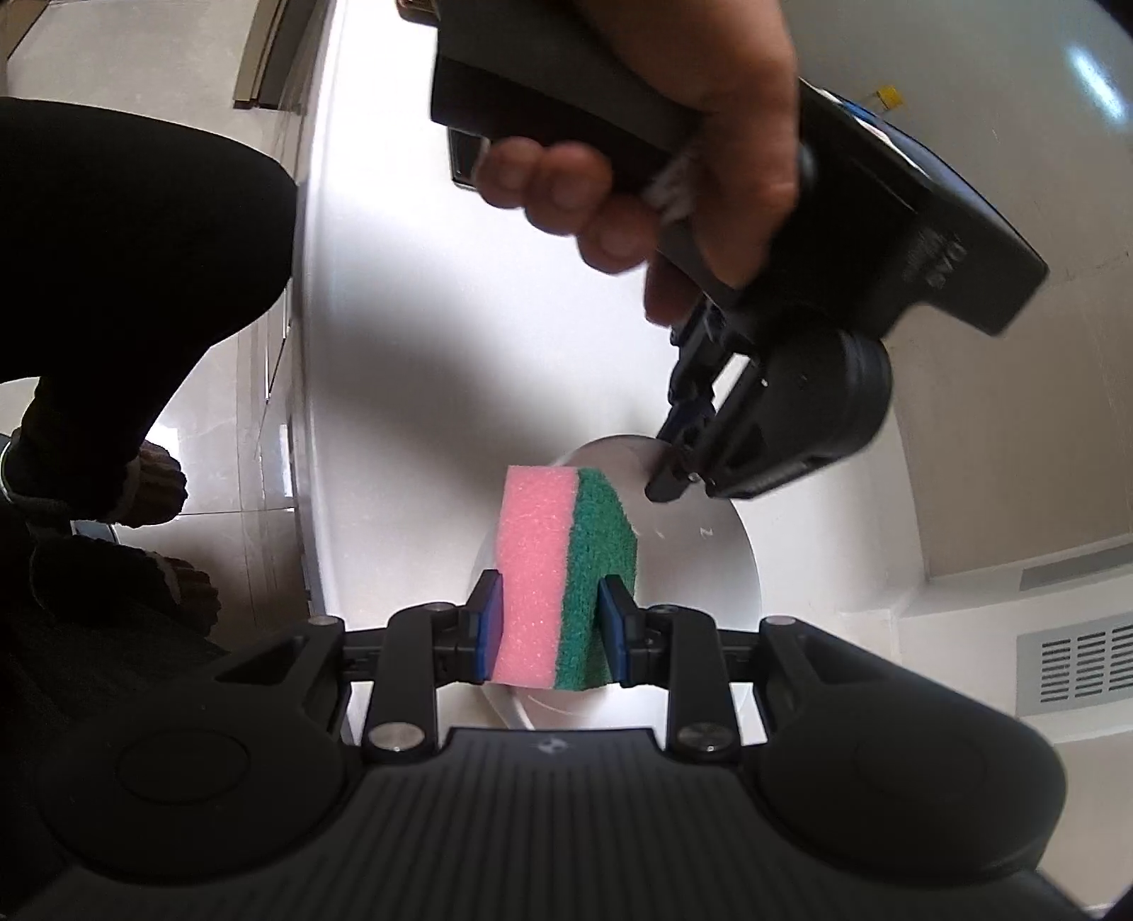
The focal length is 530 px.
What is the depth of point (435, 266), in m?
0.29
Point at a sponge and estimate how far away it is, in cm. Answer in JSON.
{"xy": [564, 535], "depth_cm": 13.4}
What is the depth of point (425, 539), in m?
0.26
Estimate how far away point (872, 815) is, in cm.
3.8
